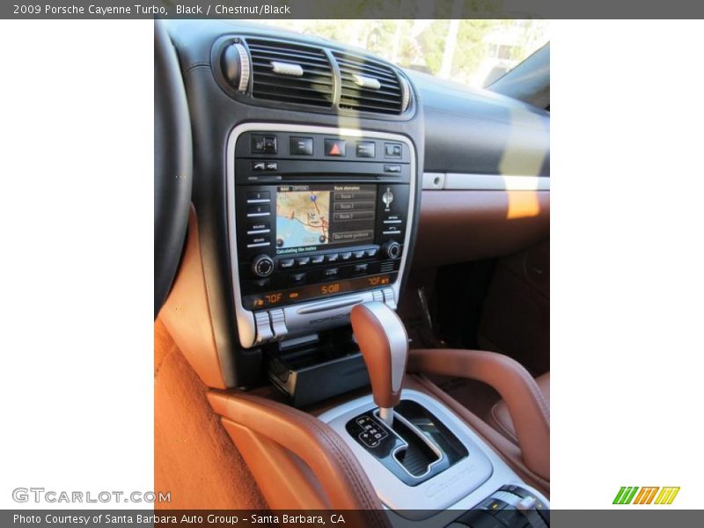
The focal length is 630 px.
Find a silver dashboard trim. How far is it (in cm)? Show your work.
Position in the image: (234, 261)
Edges: (241, 344), (348, 129)
Size in pixels = sqrt((348 - 241)^2 + (344 - 129)^2) = 240 px
Real size: about 23.7 cm
Distance from the camera = focal length * real size / size in pixels = 630 * 23.7 / 240 = 62.2 cm
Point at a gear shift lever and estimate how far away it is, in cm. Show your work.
Position in the image: (382, 352)
Edges: (373, 301), (390, 426)
Size in pixels = sqrt((390 - 373)^2 + (426 - 301)^2) = 126 px
Real size: about 12.4 cm
Distance from the camera = focal length * real size / size in pixels = 630 * 12.4 / 126 = 62.0 cm
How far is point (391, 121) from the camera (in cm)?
68.8
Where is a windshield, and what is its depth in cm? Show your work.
Position in the image: (436, 43)
Edges: (259, 22), (541, 46)
Size in pixels = sqrt((541 - 259)^2 + (46 - 22)^2) = 283 px
Real size: about 45.9 cm
Distance from the camera = focal length * real size / size in pixels = 630 * 45.9 / 283 = 102.2 cm
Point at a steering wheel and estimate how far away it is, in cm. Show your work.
Position in the image: (170, 165)
Edges: (154, 316), (162, 23)
Size in pixels = sqrt((162 - 154)^2 + (316 - 23)^2) = 293 px
Real size: about 24.3 cm
Distance from the camera = focal length * real size / size in pixels = 630 * 24.3 / 293 = 52.2 cm
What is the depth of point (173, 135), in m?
0.522
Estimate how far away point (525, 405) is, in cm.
67.2
